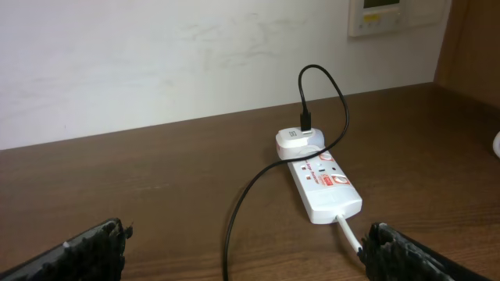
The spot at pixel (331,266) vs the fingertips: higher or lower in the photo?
lower

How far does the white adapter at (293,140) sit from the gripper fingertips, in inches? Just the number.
11.2

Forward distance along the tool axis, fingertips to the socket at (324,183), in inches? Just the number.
8.0

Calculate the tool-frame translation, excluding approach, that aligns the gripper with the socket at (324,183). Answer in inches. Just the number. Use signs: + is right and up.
3.8, -4.5

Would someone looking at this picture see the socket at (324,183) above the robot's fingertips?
yes

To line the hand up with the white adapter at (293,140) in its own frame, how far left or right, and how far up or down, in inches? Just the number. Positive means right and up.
2.5, -3.3

